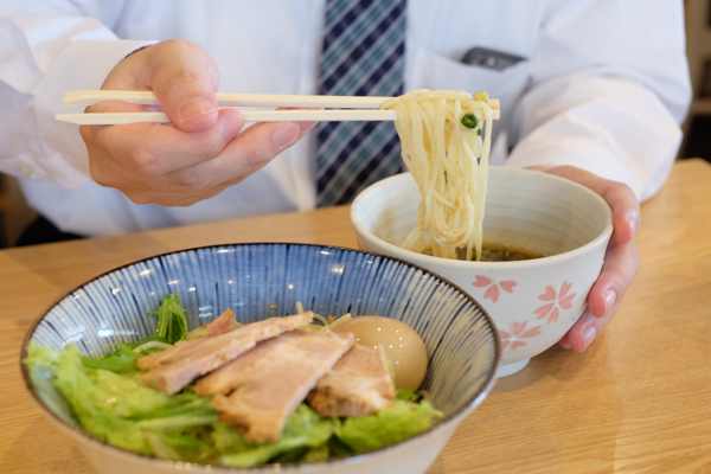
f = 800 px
longest extent of the lifted noodles: 85 mm
longest extent of the wooden chopsticks at x=295, y=101: 201 mm
the wooden chopsticks at x=295, y=101 width: 12 mm
